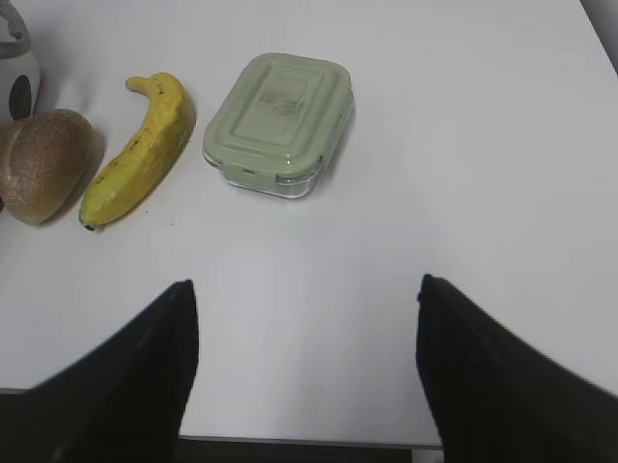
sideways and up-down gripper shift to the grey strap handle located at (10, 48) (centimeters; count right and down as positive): (-25.5, -3.2)
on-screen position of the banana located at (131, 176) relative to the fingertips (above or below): above
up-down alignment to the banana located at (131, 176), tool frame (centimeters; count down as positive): 6.7
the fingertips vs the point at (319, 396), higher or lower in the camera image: higher
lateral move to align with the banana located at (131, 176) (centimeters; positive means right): -14.6
